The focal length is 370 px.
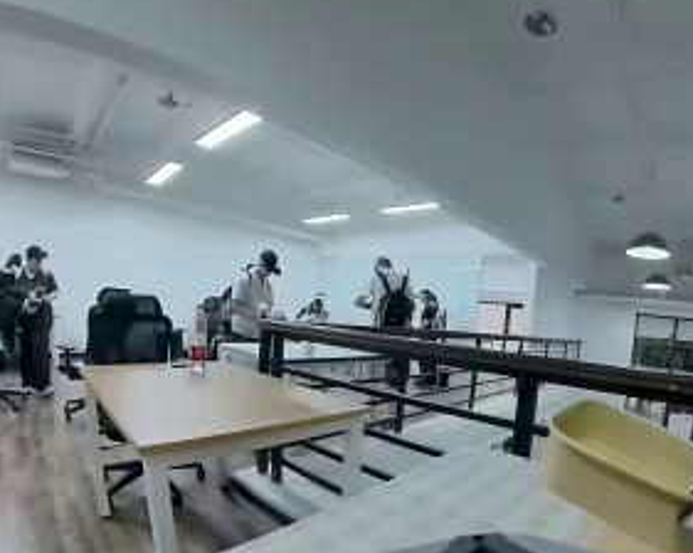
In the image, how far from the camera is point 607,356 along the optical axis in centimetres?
564.8

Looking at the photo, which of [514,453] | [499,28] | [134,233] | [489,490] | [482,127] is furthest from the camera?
[134,233]

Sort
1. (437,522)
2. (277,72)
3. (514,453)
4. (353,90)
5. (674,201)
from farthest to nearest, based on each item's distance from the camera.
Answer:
(674,201)
(353,90)
(277,72)
(514,453)
(437,522)

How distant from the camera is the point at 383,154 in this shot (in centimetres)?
262.5

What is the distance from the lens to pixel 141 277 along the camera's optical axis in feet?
20.643

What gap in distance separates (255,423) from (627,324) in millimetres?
7030

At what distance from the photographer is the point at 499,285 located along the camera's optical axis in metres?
5.505

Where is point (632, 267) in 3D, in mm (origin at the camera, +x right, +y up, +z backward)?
(5100, 367, -5509)

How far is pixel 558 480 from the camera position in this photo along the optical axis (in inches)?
7.46

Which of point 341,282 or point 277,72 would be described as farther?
point 341,282

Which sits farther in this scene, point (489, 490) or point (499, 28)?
point (499, 28)

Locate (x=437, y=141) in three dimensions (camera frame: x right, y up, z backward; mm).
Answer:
(682, 1102, -2953)

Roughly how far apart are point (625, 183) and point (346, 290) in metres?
4.768

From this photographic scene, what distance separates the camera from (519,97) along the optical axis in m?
3.464

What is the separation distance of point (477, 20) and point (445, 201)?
1.543m

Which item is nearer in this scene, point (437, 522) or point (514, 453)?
point (437, 522)

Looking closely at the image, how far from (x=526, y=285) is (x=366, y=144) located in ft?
12.677

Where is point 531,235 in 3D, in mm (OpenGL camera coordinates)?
(2214, 572, -4229)

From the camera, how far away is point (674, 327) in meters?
5.057

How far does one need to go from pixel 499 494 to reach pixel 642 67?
3724 millimetres

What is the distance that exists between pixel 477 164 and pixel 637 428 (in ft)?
11.307

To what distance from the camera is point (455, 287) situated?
574.0cm

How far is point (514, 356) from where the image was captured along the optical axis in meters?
1.065
